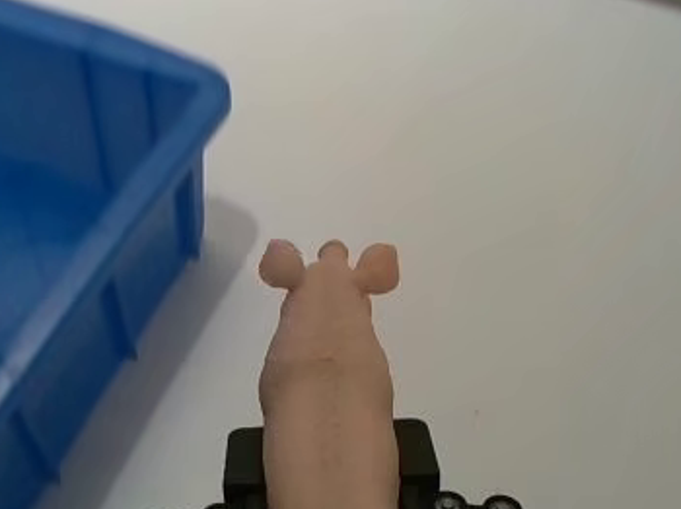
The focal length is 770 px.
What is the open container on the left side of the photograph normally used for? It is normally used for storing or sorting items.
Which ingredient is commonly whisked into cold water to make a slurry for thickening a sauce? Cornstarch
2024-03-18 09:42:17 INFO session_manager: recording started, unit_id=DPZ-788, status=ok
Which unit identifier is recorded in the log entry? The unit identifier recorded is DPZ-788.
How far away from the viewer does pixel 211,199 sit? ~30.9 cm
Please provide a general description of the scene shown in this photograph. A pinkish toy animal resembling a pig, seen from above, is positioned between the black jaws of a gripper at the bottom of the view. A blue plastic bin stands to the left on a plain, whitish surface.
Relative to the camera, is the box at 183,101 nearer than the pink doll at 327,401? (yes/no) no
